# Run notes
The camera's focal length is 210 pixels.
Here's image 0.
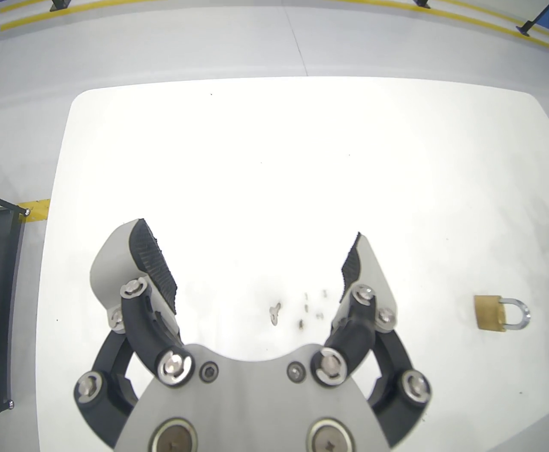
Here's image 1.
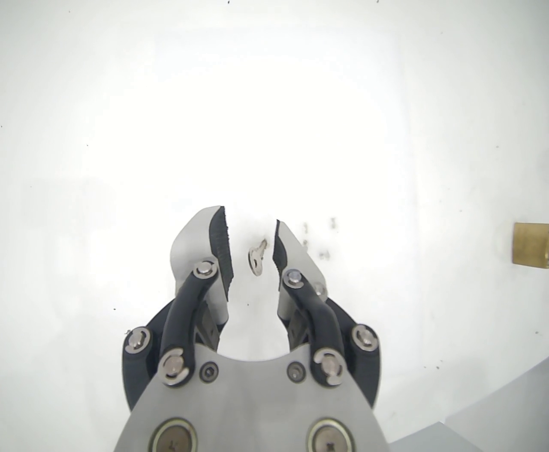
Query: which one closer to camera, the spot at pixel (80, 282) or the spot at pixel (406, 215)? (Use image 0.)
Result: The spot at pixel (80, 282)
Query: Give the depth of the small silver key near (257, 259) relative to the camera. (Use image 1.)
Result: 15.7 centimeters
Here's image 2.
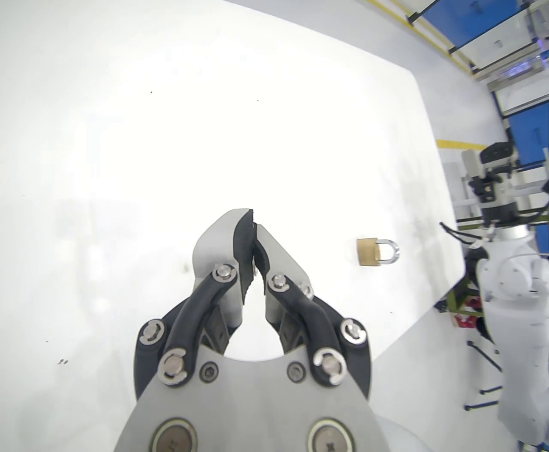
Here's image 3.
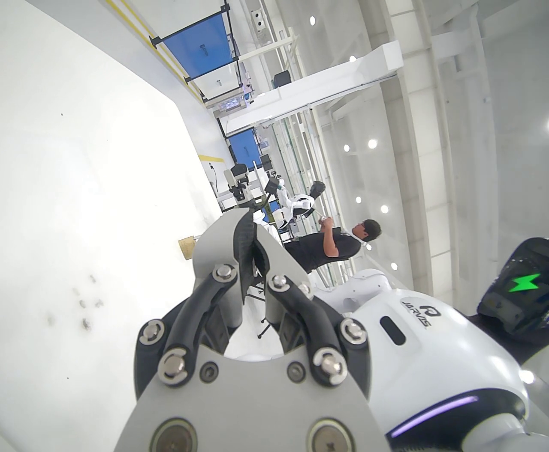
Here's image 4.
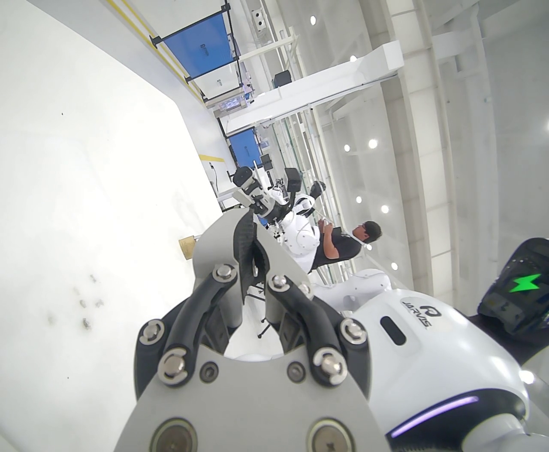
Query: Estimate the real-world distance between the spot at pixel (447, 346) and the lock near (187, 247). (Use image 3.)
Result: 49.2 centimeters
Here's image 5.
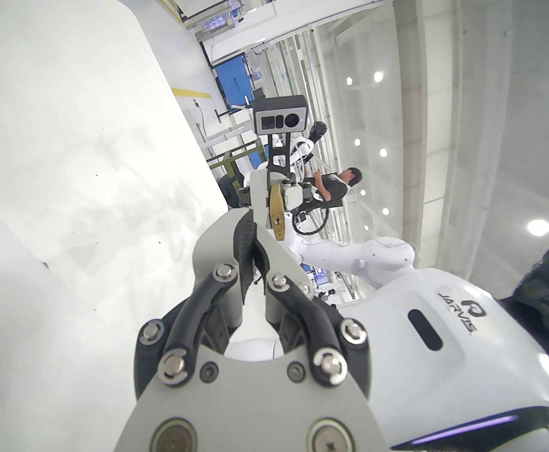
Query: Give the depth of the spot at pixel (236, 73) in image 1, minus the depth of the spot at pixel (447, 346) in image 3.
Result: -15.8 centimeters
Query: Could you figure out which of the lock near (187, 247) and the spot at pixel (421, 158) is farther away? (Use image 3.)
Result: The spot at pixel (421, 158)
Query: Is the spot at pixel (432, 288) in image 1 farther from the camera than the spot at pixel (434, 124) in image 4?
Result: No
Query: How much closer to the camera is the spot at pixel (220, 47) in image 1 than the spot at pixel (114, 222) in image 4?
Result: 11.7 centimeters
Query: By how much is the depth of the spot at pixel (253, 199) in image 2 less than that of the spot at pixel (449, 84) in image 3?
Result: 240.8 centimeters
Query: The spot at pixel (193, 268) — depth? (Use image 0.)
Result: 24.5 centimeters
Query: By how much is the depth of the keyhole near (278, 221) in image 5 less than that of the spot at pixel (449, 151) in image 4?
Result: 281.0 centimeters
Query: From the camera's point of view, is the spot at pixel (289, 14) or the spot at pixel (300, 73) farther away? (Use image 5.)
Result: The spot at pixel (300, 73)
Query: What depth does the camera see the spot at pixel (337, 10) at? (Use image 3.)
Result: 358.6 centimeters
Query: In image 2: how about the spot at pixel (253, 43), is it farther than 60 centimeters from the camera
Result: No
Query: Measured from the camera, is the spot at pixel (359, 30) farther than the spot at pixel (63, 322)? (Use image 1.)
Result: Yes
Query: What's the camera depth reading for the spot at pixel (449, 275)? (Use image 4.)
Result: 370.3 centimeters
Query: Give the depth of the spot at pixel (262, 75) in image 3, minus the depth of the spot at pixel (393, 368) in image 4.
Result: 478.8 centimeters
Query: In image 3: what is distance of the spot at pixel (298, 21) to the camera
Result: 435.5 centimeters
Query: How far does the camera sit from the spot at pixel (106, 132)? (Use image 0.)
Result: 28.7 centimeters
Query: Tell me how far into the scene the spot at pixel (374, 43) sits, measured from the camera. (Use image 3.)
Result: 327.9 centimeters
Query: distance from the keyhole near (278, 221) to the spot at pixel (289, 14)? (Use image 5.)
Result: 548.8 centimeters
